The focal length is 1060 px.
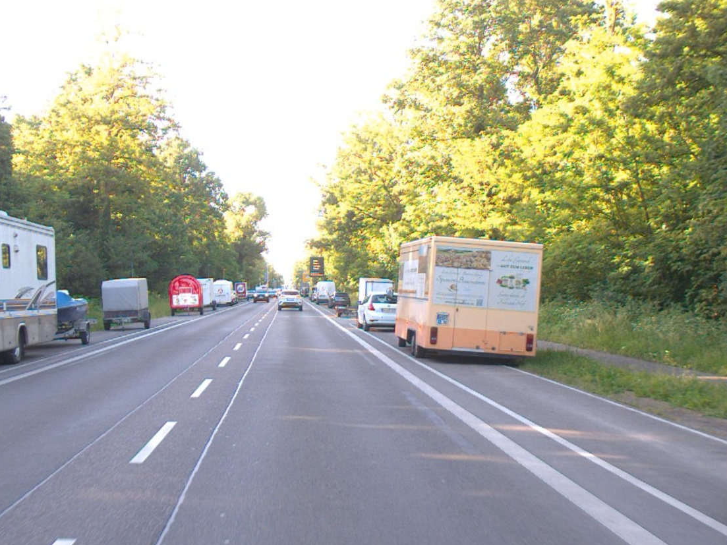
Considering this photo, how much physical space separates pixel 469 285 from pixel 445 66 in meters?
40.9

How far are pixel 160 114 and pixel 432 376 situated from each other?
54.6m

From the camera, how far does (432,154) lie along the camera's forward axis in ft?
203

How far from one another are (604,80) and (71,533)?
98.0 feet

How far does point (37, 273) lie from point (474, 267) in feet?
33.4

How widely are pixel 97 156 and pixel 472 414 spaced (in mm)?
63335

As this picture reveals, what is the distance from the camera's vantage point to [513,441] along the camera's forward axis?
11.1m

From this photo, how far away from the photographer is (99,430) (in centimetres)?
1146

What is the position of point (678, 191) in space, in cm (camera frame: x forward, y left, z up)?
(3013, -876, 216)

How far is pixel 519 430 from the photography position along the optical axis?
12127mm

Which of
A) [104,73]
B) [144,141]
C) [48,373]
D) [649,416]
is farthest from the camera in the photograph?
[144,141]

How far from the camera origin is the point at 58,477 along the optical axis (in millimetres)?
8599

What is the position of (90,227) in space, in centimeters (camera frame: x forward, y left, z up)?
(7910, 2048, 319)

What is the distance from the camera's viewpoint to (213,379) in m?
17.7

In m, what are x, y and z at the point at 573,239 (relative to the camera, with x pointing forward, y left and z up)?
(38.91, -7.58, 1.14)

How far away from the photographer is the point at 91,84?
7069cm

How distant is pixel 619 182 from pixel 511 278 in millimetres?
10568

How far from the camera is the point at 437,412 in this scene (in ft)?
44.2

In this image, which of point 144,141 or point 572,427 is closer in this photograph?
point 572,427

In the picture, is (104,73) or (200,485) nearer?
(200,485)

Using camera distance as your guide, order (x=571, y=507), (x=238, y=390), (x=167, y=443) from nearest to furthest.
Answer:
(x=571, y=507) → (x=167, y=443) → (x=238, y=390)

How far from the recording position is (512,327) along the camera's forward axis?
23.9m

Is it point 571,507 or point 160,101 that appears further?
point 160,101
